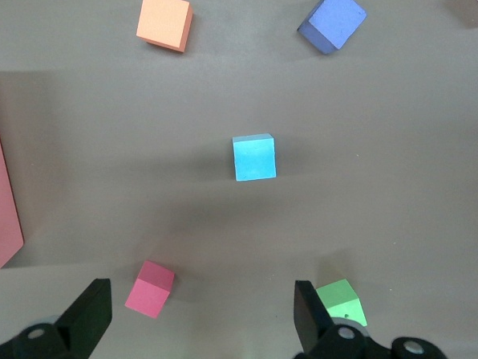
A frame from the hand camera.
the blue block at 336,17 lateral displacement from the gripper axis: 16.2 centimeters right
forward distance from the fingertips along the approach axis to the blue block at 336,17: 27.6 centimeters
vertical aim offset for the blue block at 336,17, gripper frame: 24.5 centimeters up
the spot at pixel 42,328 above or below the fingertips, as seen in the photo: below
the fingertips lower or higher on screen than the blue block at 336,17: lower
